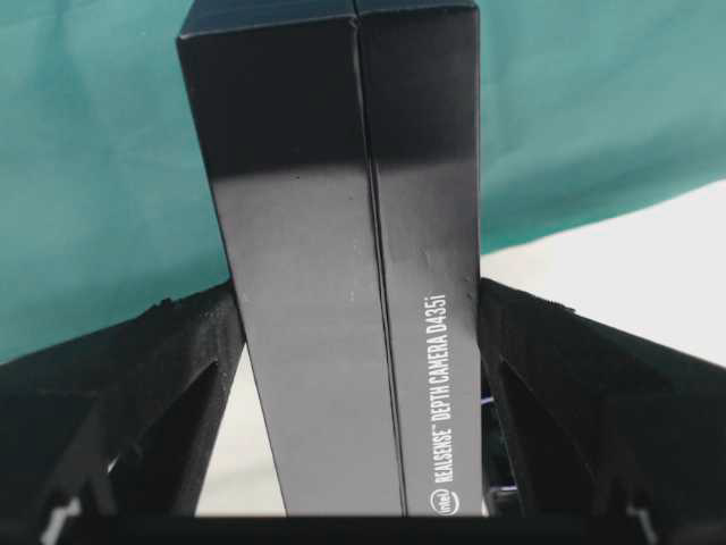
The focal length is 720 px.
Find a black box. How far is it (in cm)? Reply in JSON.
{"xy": [336, 108], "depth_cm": 12.8}
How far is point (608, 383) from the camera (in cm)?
9.6
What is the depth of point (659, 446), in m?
0.086
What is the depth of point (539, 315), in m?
0.129
